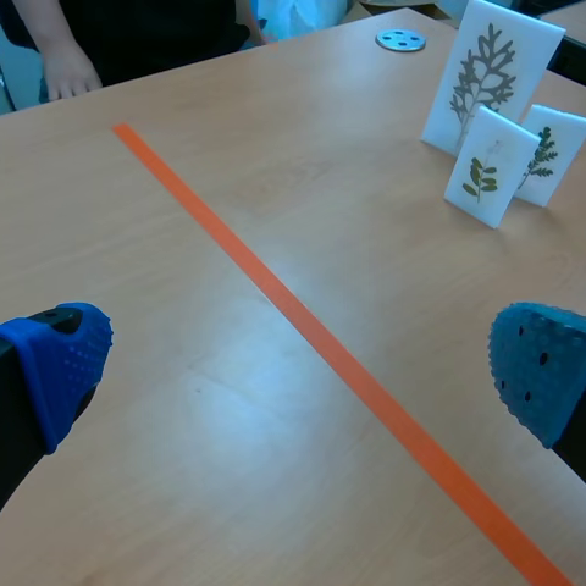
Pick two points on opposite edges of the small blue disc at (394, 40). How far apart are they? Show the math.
Physical size ≈ 7.7 cm
Edges: (376, 40), (425, 40)
Size in the image = 425 - 376 = 49 px
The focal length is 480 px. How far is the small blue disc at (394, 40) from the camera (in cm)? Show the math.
Depth = focal length × physical size / size in the image = 480 × 7.7 / 49 = 75.4 cm
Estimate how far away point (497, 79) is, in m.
0.471
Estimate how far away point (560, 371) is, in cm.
8.6
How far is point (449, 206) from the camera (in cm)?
48.5
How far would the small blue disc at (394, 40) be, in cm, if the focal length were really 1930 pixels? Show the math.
Depth = focal length × physical size / size in the image = 1930 × 7.7 / 49 = 303.3 cm
